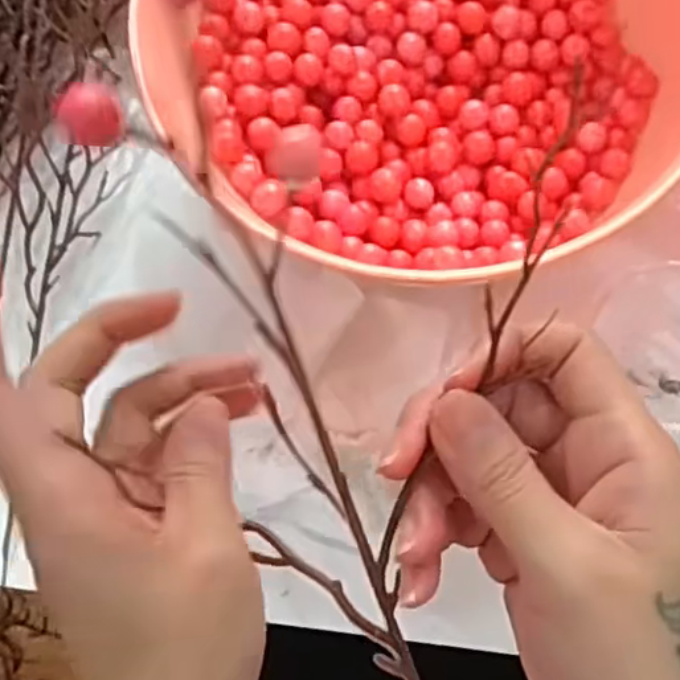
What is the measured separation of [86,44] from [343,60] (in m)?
0.130

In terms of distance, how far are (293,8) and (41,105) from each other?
126 millimetres

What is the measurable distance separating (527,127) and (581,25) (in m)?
0.054

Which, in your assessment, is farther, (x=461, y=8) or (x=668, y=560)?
(x=461, y=8)

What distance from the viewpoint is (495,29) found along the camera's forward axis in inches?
15.47

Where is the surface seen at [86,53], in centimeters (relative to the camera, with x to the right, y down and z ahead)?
(-11.9, -13.6, 41.9)

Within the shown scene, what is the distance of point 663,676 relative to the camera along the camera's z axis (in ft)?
0.573

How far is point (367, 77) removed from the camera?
0.383m

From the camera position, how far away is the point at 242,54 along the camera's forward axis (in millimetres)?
386

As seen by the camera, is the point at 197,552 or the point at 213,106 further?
the point at 213,106

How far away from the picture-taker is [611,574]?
0.583 ft

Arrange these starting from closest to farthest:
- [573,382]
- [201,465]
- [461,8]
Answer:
[573,382]
[201,465]
[461,8]

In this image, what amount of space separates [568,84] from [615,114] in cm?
3.6

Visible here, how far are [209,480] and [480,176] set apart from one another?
21.9 centimetres

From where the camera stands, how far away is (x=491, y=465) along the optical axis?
20.0 centimetres

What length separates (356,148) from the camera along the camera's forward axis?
1.224 ft

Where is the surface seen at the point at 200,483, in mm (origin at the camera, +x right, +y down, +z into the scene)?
(-39, 42, 239)

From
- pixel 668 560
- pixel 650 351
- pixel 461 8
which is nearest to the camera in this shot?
pixel 668 560

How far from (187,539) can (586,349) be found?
117mm

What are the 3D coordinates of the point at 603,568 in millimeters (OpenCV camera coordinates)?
(62, 54, 179)

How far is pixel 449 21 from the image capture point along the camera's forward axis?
15.63 inches

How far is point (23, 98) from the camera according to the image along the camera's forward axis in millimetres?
405
